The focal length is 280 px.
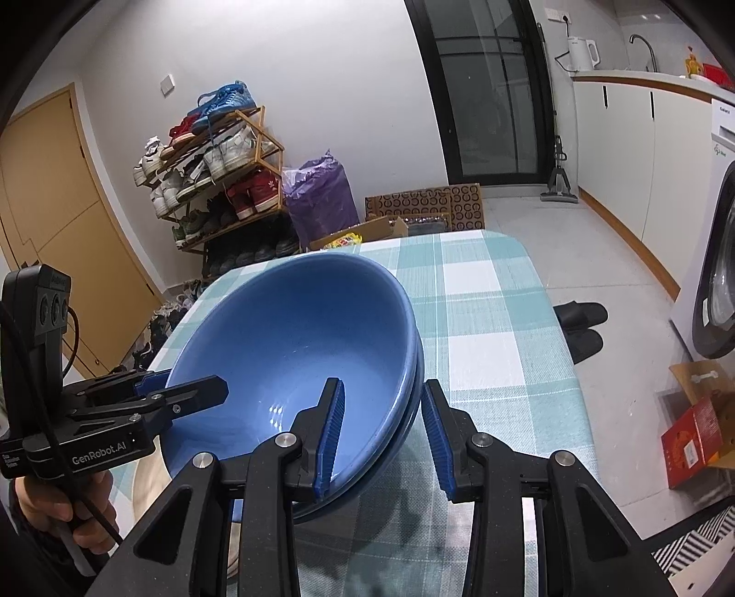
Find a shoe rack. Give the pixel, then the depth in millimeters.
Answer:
(216,174), 839 millimeters

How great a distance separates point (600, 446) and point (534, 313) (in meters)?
0.53

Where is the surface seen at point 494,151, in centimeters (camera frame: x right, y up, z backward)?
(72.2, 105.5, -145.8)

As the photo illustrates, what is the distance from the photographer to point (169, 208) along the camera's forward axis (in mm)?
941

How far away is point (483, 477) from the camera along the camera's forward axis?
0.06 metres

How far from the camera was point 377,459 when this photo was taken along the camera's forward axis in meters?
0.10

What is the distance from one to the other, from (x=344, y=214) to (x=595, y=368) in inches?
40.80

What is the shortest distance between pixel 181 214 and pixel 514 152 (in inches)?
79.03

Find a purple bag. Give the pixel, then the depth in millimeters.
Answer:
(322, 197), 899 millimeters

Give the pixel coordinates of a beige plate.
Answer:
(147, 482)

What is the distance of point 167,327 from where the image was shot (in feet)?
4.36

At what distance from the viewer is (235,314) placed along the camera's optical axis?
0.641ft

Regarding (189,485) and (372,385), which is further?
(372,385)

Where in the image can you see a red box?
(689, 446)

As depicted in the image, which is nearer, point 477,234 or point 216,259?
point 477,234

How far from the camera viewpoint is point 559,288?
925mm

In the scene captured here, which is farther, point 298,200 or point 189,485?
point 298,200

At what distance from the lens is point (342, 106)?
0.87 meters

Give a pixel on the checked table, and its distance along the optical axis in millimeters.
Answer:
[483,321], 319 millimeters

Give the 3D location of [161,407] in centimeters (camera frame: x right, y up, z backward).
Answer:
(-12.1, -4.9, -11.5)

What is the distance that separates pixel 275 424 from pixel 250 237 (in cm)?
124.6

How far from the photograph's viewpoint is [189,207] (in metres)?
1.18
